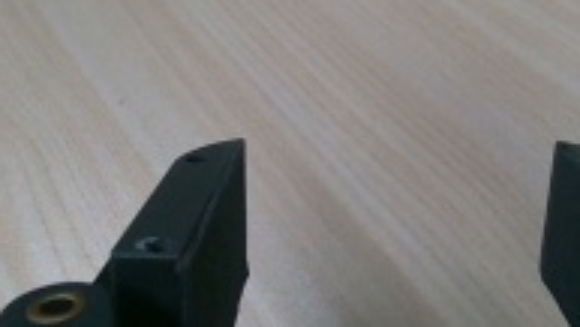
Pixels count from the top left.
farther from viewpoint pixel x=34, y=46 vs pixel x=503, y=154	Pixel x=34, y=46.
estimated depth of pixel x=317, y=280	0.132 m.
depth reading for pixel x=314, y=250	0.136 m.
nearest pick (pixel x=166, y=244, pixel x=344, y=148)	Pixel x=166, y=244.
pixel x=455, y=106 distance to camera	0.143 m.
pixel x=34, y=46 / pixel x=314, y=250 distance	0.104 m.
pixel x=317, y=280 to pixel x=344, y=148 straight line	0.030 m.
